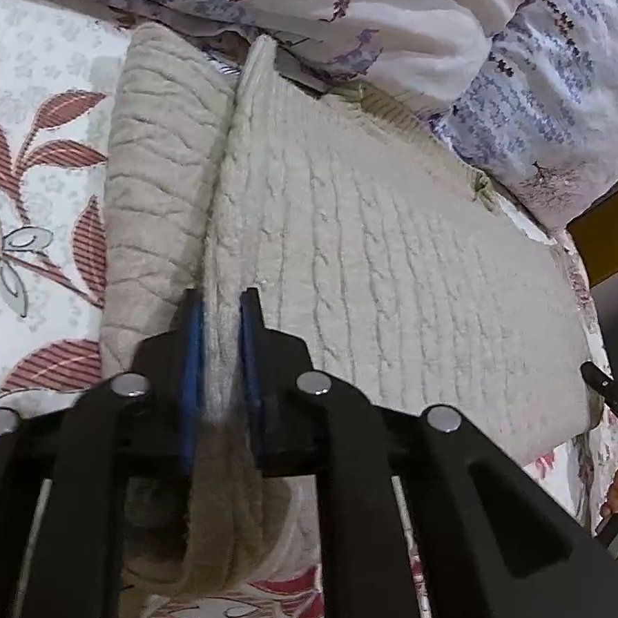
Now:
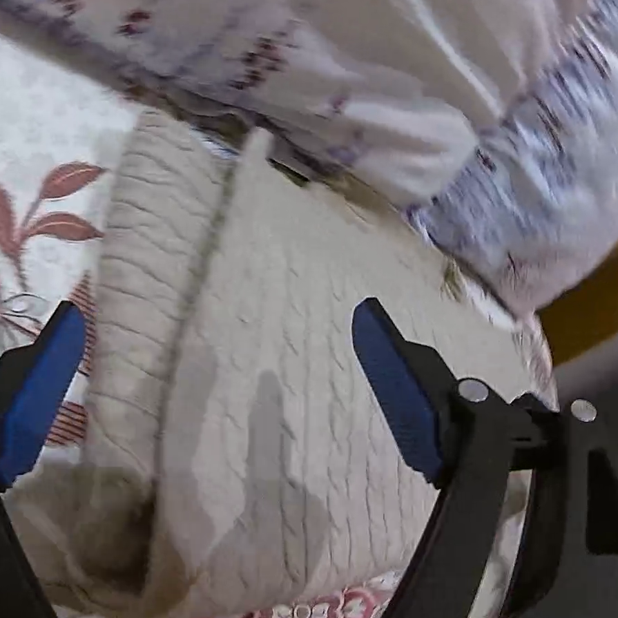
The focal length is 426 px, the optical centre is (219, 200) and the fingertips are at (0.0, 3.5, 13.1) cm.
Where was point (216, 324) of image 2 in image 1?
[238, 238]
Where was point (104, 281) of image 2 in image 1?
[112, 202]
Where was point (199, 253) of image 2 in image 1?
[213, 163]
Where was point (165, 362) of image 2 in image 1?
[184, 285]
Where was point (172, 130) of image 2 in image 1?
[171, 42]
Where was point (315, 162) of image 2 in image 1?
[326, 74]
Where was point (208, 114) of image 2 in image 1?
[206, 34]
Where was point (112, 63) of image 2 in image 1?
out of view
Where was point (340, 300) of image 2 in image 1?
[370, 208]
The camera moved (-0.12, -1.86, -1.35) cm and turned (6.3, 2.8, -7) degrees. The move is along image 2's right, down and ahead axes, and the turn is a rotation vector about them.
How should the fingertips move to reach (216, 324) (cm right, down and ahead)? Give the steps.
In image 1: (238, 238)
Lens distortion: too large to triangulate
Estimated depth ≈ 16.9 cm
Right of the camera ≈ -0.1 cm
Down from the camera ≈ 5.1 cm
Offset = (right, down, depth) − fingertips = (-0.1, 5.1, 16.9) − (0.0, 3.5, 13.1) = (-0.1, 1.6, 3.8) cm
If I closed now, would that point be between the fingertips? no
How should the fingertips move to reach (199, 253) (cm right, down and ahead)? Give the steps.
In image 1: (213, 163)
Lens distortion: small
Without the rotation = (213, 163) rotated by (-6.3, -2.8, 7) degrees = (194, 208)
Disparity in y = 208 − 253 = -45 px
Pixels from centre = 208 − 200 = 8 px
Depth = (focal length × move down − pixels from centre × move ahead) / disparity = (426 × (-1.86) − 8 × (-1.35)) / (-45) = (-792.36 − (-10.8)) / (-45) = -781.56 / (-45) = 17.4 cm
Right of the camera = (x − centre x) × depth / focal length = (199 − 219) × 17.4 / 426 = -0.8 cm
Down from the camera = (y − centre y) × depth / focal length = (253 − 200) × 17.4 / 426 = 2.2 cm
Offset = (right, down, depth) − fingertips = (-0.8, 2.2, 17.4) − (0.0, 3.5, 13.1) = (-0.8, -1.3, 4.3) cm
If I closed now, would that point be between the fingertips? no
